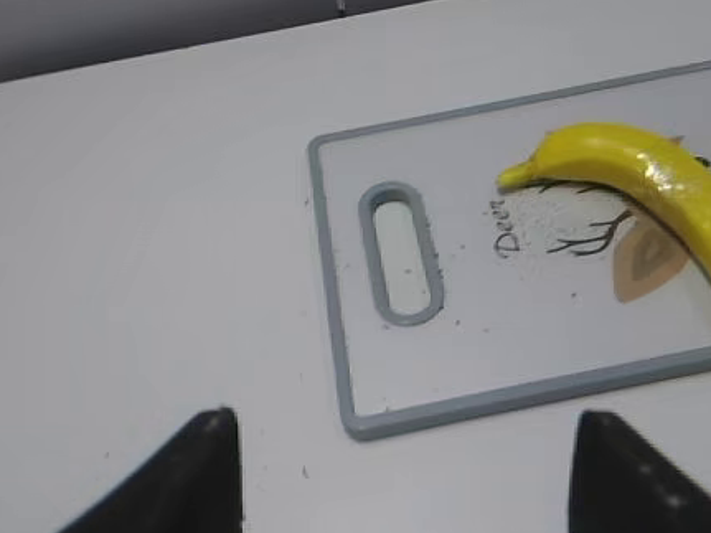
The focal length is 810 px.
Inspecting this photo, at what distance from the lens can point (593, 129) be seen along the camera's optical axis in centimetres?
47.4

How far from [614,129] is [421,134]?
0.416 feet

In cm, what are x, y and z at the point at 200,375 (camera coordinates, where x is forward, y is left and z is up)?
(45.0, 8.5, -6.0)

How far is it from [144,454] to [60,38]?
2.087 feet

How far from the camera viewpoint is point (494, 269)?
18.04 inches

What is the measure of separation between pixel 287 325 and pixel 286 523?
11.4cm

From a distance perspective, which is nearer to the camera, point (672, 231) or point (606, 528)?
point (606, 528)

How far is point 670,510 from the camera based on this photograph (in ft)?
0.310

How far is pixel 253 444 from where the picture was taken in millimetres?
419

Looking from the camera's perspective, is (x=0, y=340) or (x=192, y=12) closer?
(x=0, y=340)

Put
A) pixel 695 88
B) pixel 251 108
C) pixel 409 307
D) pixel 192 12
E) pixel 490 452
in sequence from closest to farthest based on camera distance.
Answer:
pixel 490 452
pixel 409 307
pixel 695 88
pixel 251 108
pixel 192 12

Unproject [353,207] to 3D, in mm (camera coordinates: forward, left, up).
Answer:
(505, 1, 37)

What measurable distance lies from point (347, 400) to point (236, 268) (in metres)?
0.122

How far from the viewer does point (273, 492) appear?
0.402 meters

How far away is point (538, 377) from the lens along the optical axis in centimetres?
41.1

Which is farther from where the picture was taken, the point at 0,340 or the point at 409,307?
the point at 0,340

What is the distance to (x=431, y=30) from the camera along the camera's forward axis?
61.3cm

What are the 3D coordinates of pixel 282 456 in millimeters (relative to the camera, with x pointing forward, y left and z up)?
(413, 36, -96)

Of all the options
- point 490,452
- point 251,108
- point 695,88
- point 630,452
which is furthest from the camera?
point 251,108

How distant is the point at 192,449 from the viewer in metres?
0.109

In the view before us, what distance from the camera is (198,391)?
1.455ft

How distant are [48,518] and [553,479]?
0.331 meters

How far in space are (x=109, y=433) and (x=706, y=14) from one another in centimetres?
49.2
